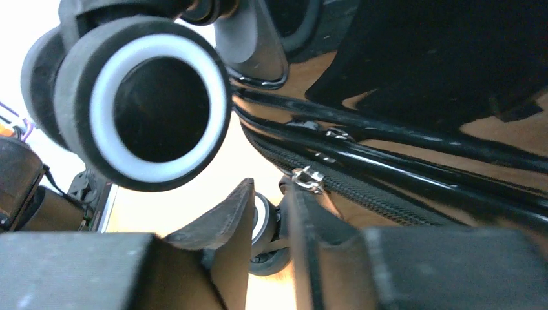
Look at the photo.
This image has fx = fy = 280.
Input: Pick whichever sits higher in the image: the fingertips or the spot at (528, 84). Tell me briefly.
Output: The spot at (528, 84) is higher in the image.
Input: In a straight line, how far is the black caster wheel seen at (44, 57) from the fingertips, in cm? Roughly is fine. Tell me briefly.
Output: Around 10 cm, I'd say.
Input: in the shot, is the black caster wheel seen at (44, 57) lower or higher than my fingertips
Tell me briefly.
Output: The black caster wheel seen at (44, 57) is higher in the shot.
